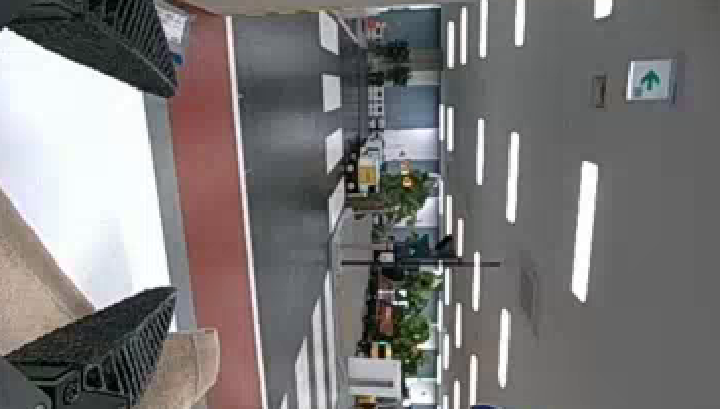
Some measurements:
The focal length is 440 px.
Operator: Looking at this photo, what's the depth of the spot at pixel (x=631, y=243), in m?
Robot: 3.220 meters.
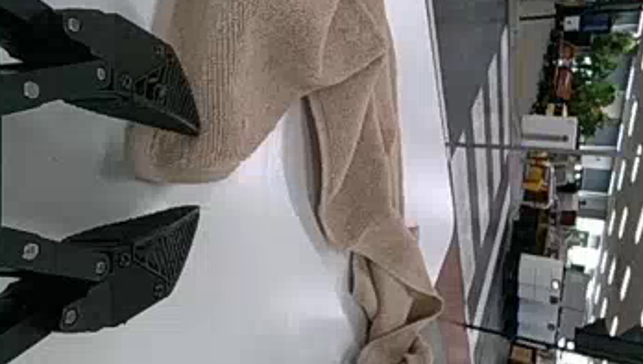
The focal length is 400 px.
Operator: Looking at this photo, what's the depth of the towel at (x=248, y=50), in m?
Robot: 0.198 meters.
